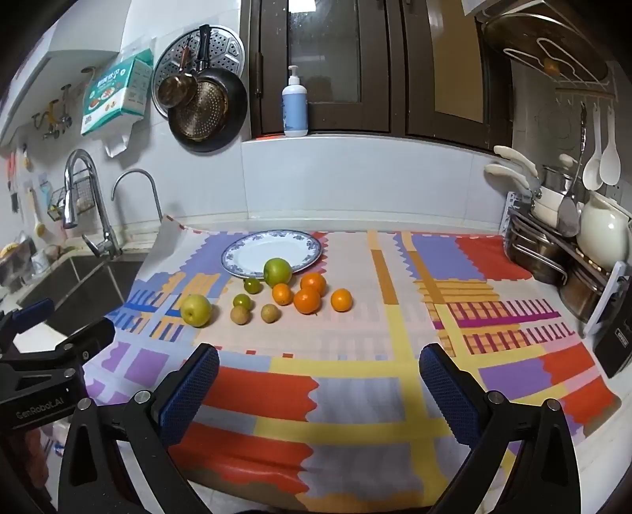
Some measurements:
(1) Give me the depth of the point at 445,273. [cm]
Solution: Depth: 45.5cm.
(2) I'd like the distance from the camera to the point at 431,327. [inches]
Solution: Roughly 13.0in from the viewpoint.
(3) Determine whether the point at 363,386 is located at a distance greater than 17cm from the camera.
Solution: Yep.
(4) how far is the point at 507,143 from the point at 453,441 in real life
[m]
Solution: They're about 0.769m apart.
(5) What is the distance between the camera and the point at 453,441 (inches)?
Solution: I'd say 7.0in.
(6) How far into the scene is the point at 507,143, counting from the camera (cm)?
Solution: Looks like 49.0cm.
